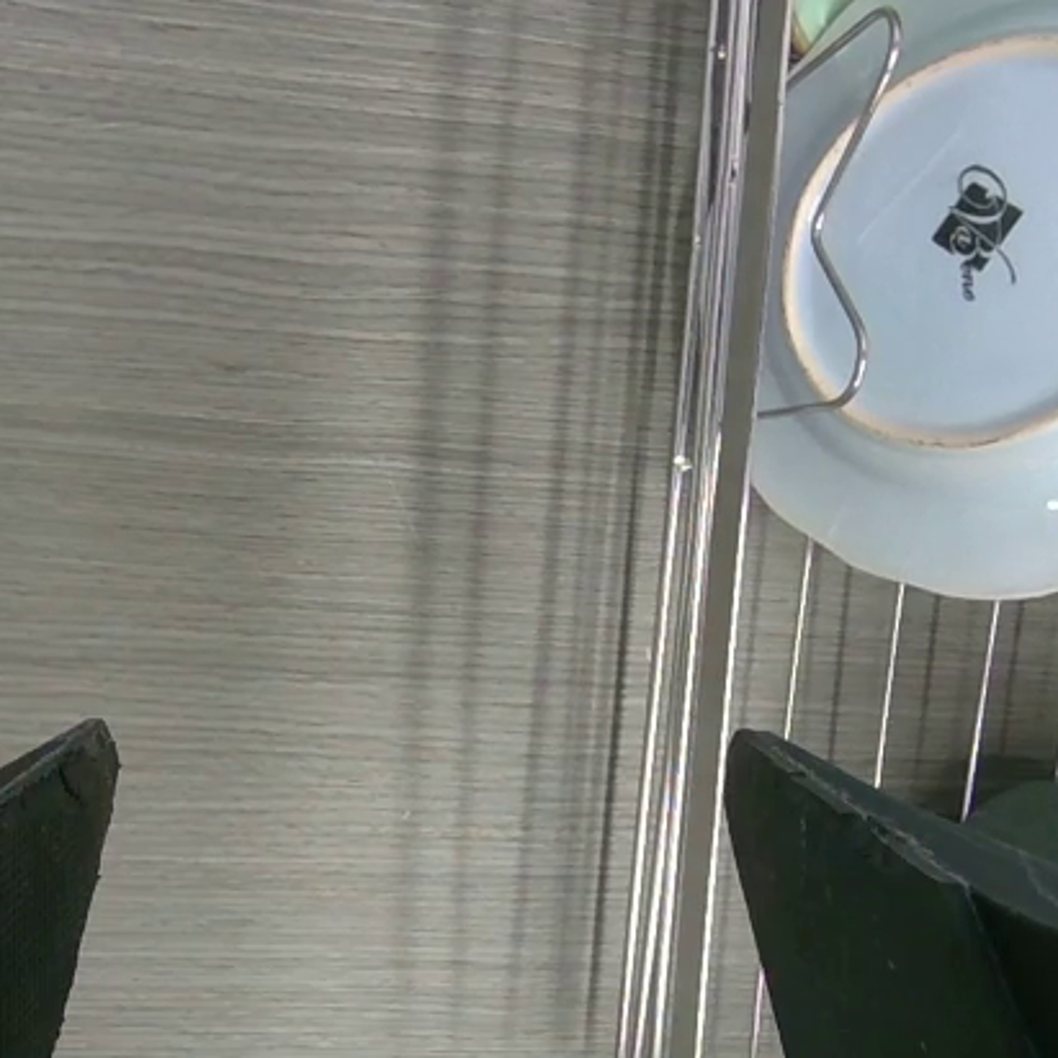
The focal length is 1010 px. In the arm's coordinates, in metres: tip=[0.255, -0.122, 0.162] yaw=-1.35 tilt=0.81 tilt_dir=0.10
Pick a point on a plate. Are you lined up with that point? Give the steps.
Plate: at (1054, 204)
Where the gripper would land if it went straight down: (371, 650)
Offset right in the picture ≈ 0.131 m
Offset up in the picture ≈ 0.098 m
Picture right, in the arm's axes = (cos(yaw), sin(yaw)) = (cos(-1.35), sin(-1.35)) = (0.219, -0.976)
Picture up, in the arm's axes = (-sin(yaw), cos(yaw)) = (0.976, 0.219)
Move = offset right · picture right + offset up · picture up = 0.131 · (0.219, -0.976) + 0.098 · (0.976, 0.219) = (0.124, -0.106) m
Target = tip + move = (0.255, -0.122) + (0.124, -0.106) = (0.379, -0.228) m
Length of the move = √(0.124² + (-0.106)²) = 0.163 m
Lined up (within 0.02 m)? 0.163 ≥ 0.02, so no
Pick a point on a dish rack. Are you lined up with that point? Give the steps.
Dish rack: at (951, 701)
Where the gripper would land if it went straight down: (371, 650)
Offset right in the picture ≈ 0.183 m
Offset up in the picture ≈ -0.020 m
Picture right, in the arm's axes = (cos(yaw), sin(yaw)) = (cos(-1.35), sin(-1.35)) = (0.219, -0.976)
Picture up, in the arm's axes = (-sin(yaw), cos(yaw)) = (0.976, 0.219)
Move = offset right · picture right + offset up · picture up = 0.183 · (0.219, -0.976) + (-0.020) · (0.976, 0.219) = (0.021, -0.183) m
Target = tip + move = (0.255, -0.122) + (0.021, -0.183) = (0.276, -0.305) m
Length of the move = √(0.021² + (-0.183)²) = 0.184 m
Lined up (within 0.02 m)? 0.184 ≥ 0.02, so no
